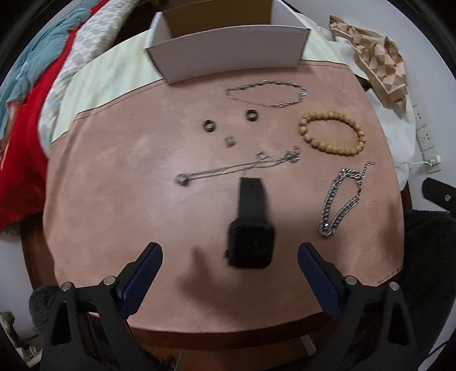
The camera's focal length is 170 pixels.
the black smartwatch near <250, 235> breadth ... 26 millimetres
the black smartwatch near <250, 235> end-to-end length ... 72 millimetres
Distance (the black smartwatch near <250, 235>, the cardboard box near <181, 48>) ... 193 millimetres
